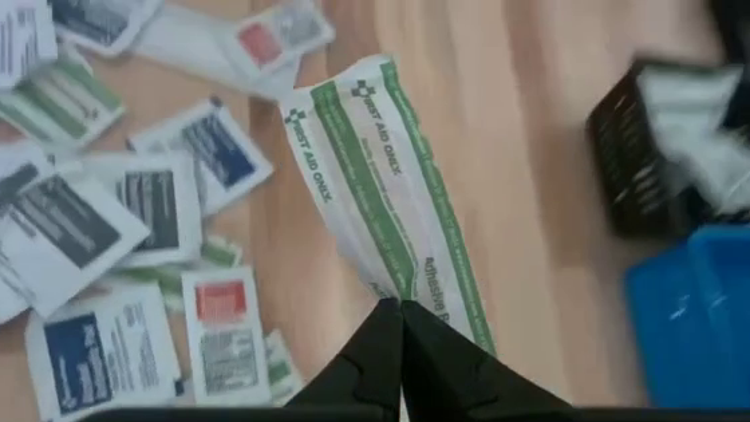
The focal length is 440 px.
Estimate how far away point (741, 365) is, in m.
0.287
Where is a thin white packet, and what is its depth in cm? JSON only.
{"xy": [103, 362], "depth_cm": 17.7}
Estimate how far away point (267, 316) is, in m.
0.203
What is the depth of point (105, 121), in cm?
19.9
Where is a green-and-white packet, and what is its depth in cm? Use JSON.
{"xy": [362, 149], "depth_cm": 11.6}
